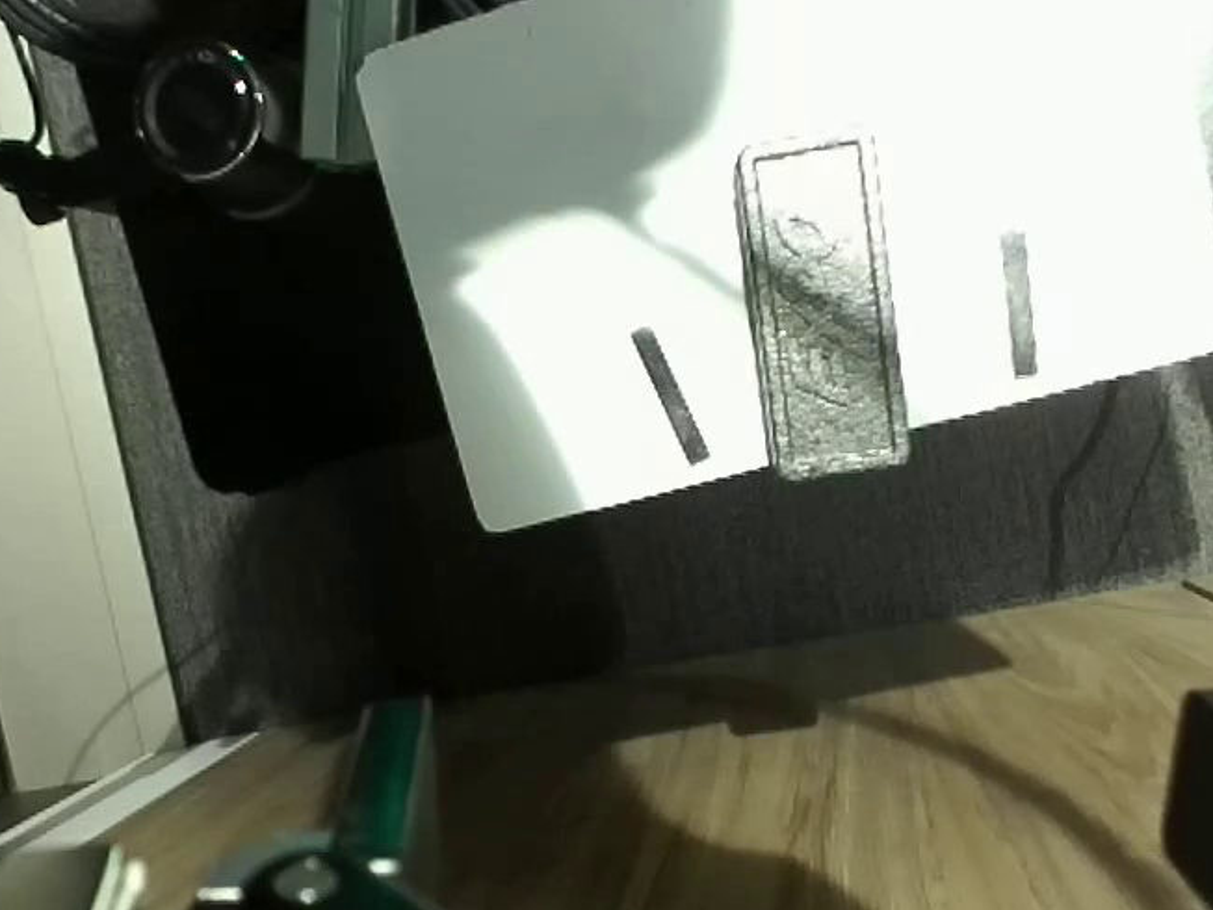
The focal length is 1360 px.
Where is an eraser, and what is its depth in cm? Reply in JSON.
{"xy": [823, 309], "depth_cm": 50.6}
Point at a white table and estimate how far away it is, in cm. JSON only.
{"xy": [567, 156], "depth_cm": 54.6}
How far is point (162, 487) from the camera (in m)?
1.492
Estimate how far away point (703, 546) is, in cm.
134.9
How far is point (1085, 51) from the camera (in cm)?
49.9
